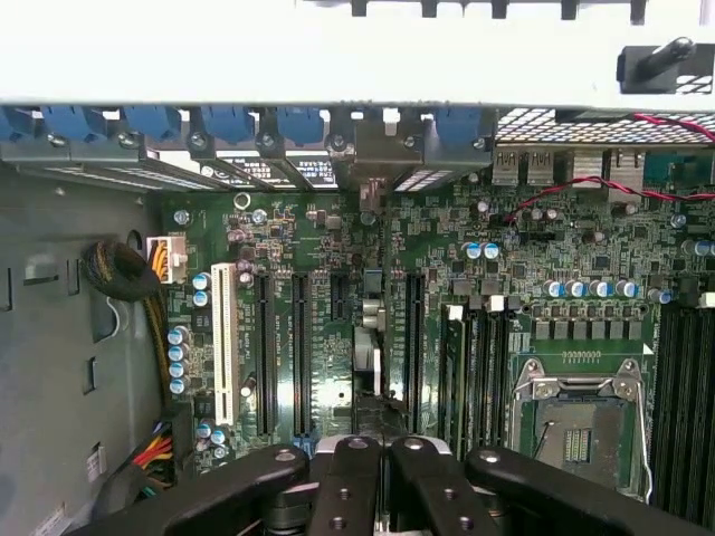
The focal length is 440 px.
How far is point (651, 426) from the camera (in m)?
0.249
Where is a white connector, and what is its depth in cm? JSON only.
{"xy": [227, 390], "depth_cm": 23.2}
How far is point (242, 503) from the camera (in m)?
0.087
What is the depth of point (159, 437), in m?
0.218
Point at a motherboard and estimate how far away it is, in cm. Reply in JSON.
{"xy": [475, 315], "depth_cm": 23.2}
